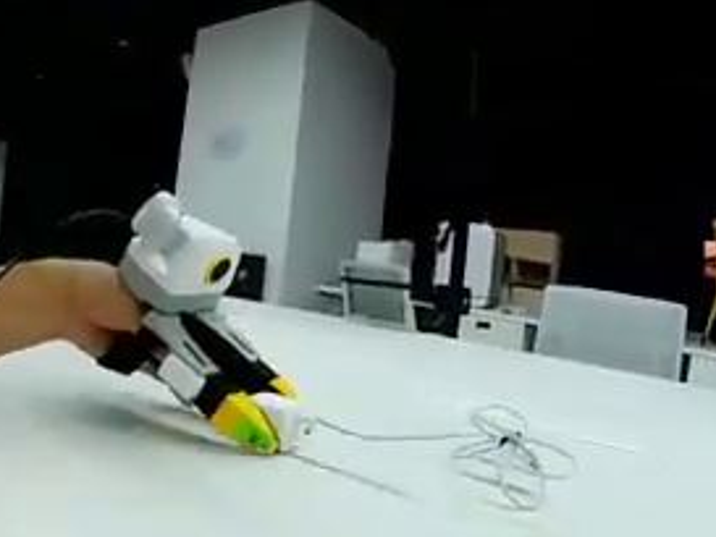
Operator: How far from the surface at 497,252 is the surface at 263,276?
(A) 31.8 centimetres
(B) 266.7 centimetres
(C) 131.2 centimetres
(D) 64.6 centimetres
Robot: (C)
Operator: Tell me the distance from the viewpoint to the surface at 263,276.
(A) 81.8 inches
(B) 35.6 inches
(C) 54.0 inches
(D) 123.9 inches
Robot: (D)
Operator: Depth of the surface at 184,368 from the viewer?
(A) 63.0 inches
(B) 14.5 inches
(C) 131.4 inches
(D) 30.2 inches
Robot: (B)
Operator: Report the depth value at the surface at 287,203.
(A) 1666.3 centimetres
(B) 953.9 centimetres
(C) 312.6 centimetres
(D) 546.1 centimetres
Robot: (C)
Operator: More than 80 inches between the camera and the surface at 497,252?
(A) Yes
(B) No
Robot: (A)
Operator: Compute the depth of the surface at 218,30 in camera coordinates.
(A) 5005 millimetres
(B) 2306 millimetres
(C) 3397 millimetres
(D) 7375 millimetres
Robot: (C)
